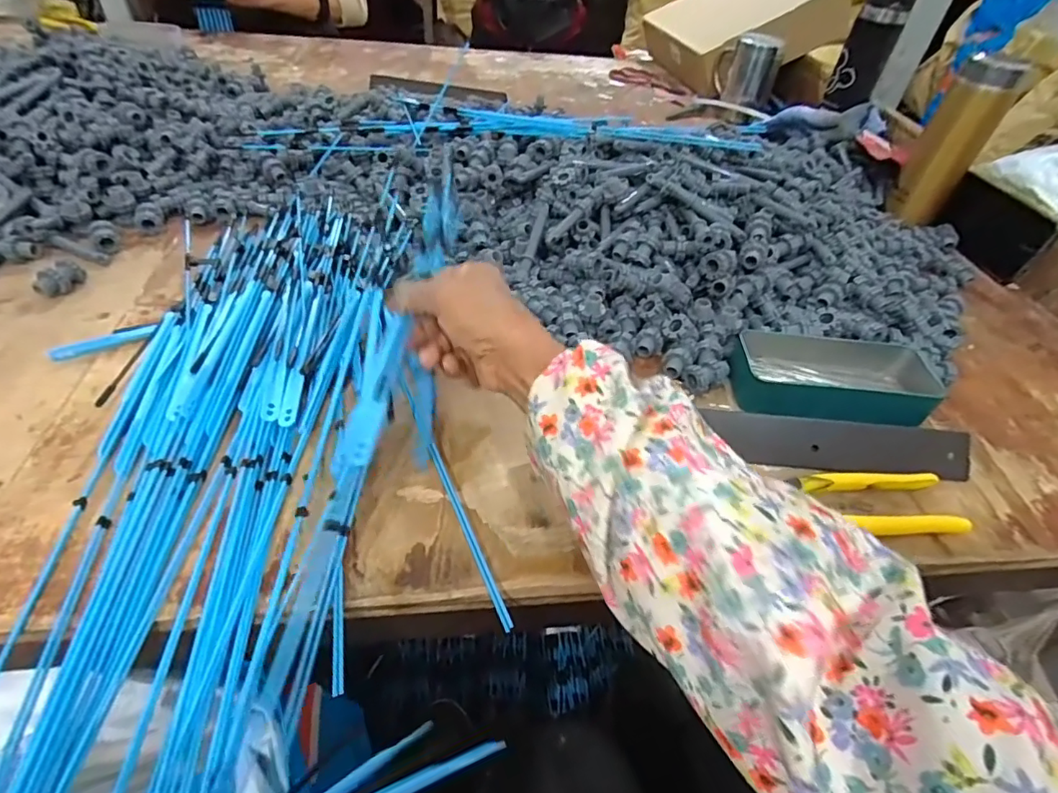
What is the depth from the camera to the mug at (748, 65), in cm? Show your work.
Opposite edges: (764, 34), (741, 105)
Physical span across the line of sight ≈ 12.9 cm
Span in the image = sqrt((764 - 741)^2 + (105 - 34)^2) = 75 px
Focal length ≈ 540 px
Distance = focal length * physical span / span in the image = 540 * 12.9 / 75 = 92.9 cm
